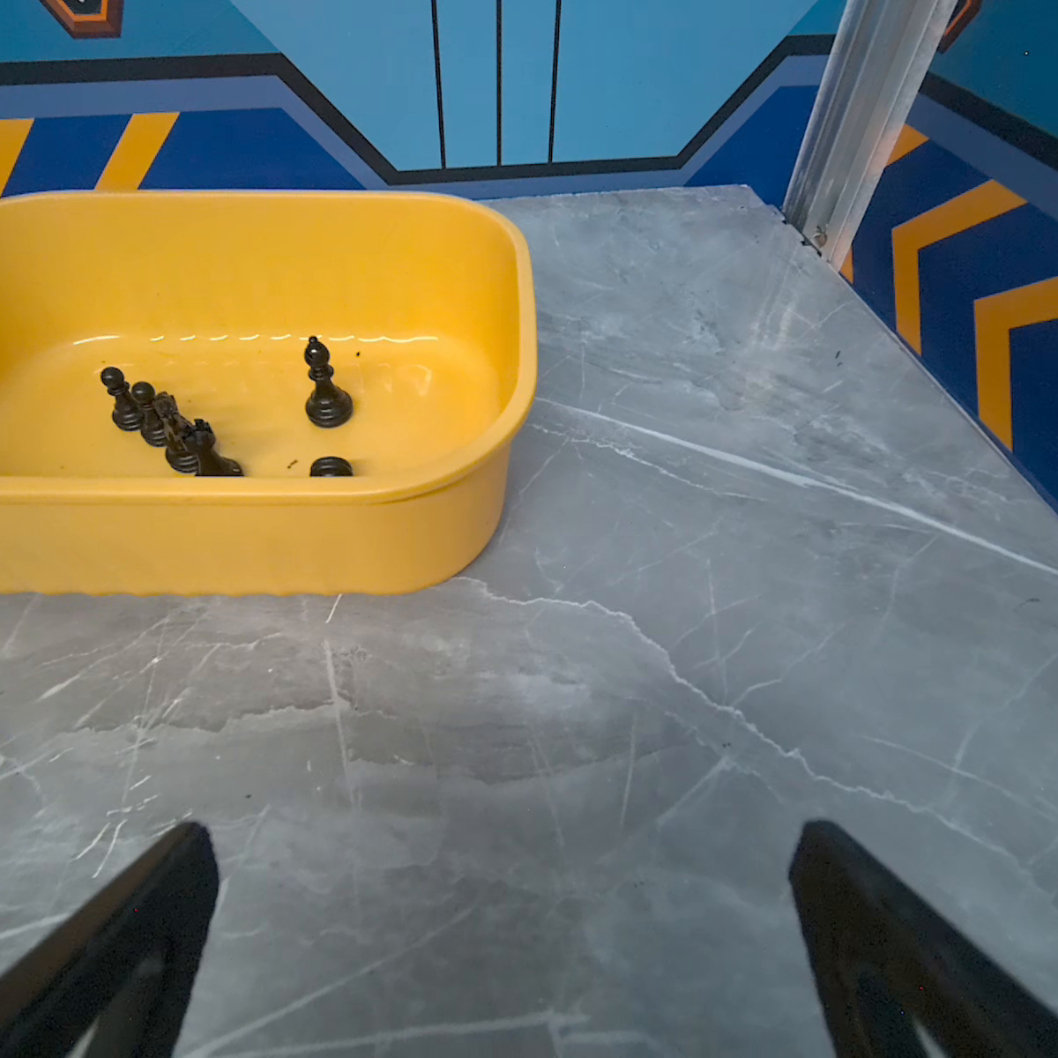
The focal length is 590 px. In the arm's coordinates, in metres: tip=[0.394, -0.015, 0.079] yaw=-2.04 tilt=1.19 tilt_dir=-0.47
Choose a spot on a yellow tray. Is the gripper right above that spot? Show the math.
Yellow tray: pixel (134, 540)
Where the gripper would land: (494, 931)
Gap right in the image ≈ -0.102 m
Gap up in the image ≈ 0.083 m
Image right, in the arm's axes = (cos(yaw), sin(yaw)) = (cos(-2.04), sin(-2.04)) = (-0.452, -0.892)
Image up, in the arm's axes = (-sin(yaw), cos(yaw)) = (0.892, -0.452)
Move = gap right * image right + gap up * image up = -0.102 * (-0.452, -0.892) + 0.083 * (0.892, -0.452) = (0.120, 0.053) m
New position = tip + move = (0.394, -0.015) + (0.120, 0.053) = (0.514, 0.038) m
Length of the move = sqrt(0.120^2 + 0.053^2) = 0.131 m
Lined up (within 0.02 m)? 0.131 >= 0.02, so no
